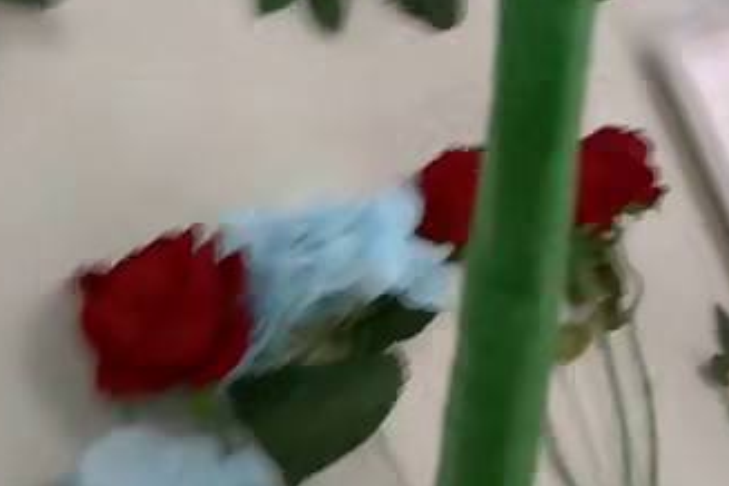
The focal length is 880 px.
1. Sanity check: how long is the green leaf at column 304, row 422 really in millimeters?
Approx. 83 millimeters
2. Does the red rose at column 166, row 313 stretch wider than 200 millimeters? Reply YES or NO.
NO
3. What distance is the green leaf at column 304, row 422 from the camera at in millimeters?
Approx. 417 millimeters
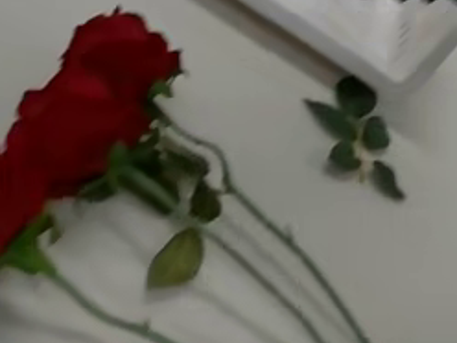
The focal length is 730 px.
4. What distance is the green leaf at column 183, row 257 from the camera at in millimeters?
Approx. 463 millimeters
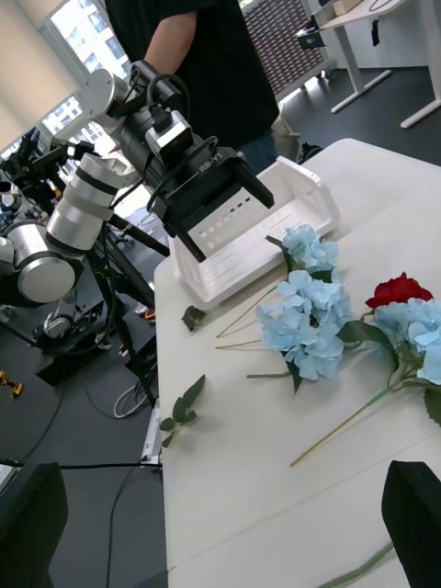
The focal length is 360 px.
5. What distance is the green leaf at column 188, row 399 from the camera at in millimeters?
Approx. 670 millimeters
